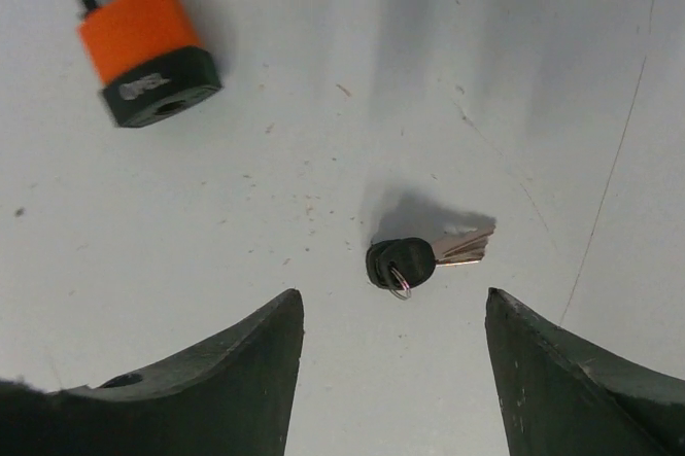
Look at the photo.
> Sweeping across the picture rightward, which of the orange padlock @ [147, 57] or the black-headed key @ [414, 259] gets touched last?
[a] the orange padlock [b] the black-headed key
[b] the black-headed key
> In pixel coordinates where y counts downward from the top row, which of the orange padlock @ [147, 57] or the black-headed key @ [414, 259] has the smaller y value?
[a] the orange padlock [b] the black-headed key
[a] the orange padlock
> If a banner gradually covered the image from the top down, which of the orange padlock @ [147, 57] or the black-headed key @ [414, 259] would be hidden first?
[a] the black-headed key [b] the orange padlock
[b] the orange padlock
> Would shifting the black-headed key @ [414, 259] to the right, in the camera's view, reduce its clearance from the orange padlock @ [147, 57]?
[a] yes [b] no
[b] no
